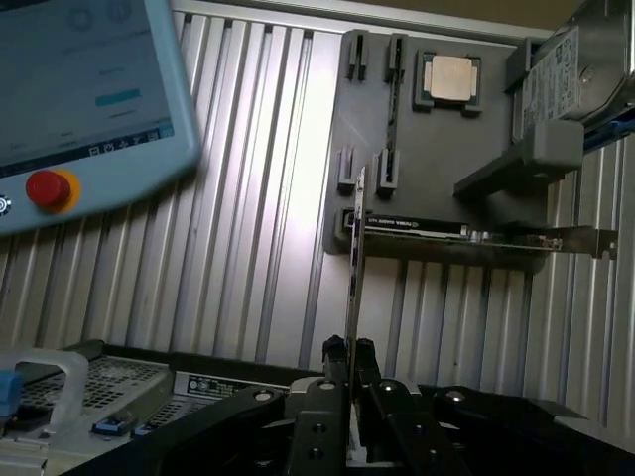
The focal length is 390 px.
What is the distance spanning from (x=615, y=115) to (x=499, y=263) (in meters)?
0.157

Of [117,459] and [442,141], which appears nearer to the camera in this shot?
[117,459]

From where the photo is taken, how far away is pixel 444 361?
0.354m

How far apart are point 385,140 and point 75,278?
311 mm

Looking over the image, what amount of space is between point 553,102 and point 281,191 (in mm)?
235

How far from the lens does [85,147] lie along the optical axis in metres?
0.333

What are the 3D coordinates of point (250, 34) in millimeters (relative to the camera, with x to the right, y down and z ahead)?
(-65, -204, 380)

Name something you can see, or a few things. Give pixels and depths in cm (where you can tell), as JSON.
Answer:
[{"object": "ram", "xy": [354, 258]}, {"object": "teach pendant", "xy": [88, 88], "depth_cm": 33.7}, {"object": "expansion card", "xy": [466, 233], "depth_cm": 28.9}, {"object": "square silver processor", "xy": [447, 78], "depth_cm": 35.9}]

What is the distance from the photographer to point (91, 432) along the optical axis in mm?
202

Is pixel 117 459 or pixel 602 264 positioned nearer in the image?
pixel 117 459

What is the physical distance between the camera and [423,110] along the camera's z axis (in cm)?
36.9

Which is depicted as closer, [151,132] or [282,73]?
[151,132]

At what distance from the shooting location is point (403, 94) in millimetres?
371

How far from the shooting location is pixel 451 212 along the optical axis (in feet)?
1.179

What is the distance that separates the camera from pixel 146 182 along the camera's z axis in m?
0.327

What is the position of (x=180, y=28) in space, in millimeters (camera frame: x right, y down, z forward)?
(-134, -210, 378)

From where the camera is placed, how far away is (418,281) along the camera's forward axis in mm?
362

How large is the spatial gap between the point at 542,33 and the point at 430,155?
178mm
